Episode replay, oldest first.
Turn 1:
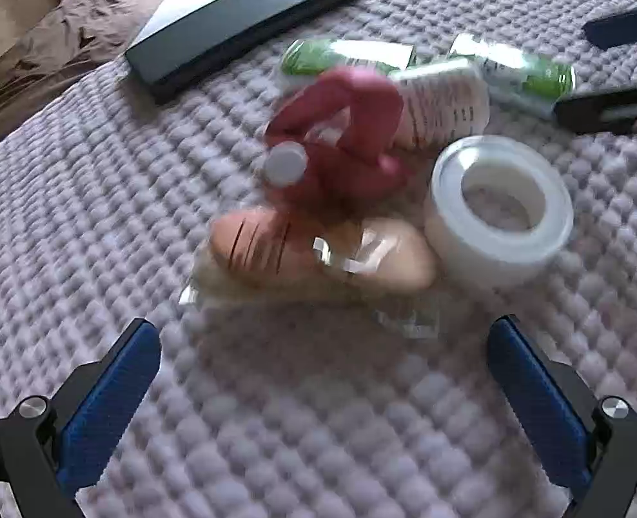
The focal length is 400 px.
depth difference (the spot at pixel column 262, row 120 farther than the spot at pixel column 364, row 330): 5.2cm
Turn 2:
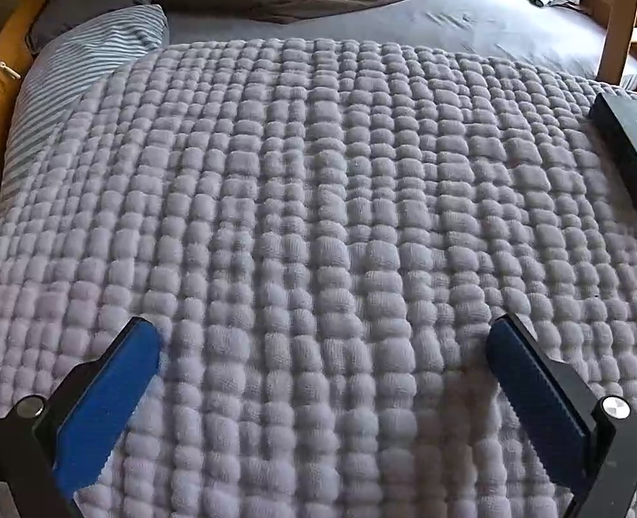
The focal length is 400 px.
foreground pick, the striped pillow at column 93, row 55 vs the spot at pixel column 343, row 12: the striped pillow at column 93, row 55
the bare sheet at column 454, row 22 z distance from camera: 94.8cm
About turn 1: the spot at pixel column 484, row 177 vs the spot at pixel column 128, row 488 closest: the spot at pixel column 128, row 488
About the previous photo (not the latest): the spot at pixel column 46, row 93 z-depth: 93.4cm
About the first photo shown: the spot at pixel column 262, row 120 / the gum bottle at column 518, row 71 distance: 11.9cm
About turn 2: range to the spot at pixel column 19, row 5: 79.5cm
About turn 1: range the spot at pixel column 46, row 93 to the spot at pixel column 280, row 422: 128.7cm
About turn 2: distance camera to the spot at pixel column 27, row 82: 61.3cm
